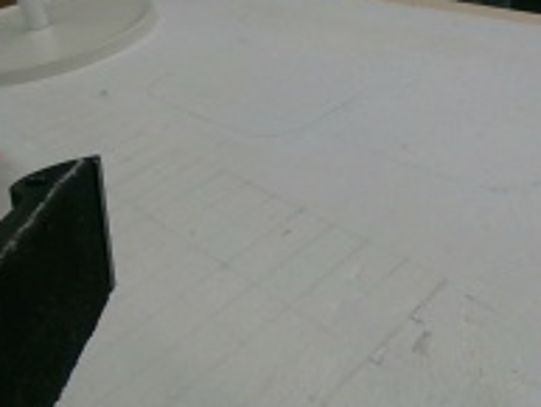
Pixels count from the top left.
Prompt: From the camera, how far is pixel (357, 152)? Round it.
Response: That's 0.32 metres.

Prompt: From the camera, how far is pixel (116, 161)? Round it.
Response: That's 0.35 metres.

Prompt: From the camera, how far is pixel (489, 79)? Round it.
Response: That's 0.37 metres.

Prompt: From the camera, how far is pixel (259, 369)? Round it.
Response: That's 0.22 metres.

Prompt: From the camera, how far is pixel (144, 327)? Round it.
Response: That's 0.24 metres.

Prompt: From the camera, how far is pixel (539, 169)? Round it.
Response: That's 0.28 metres.

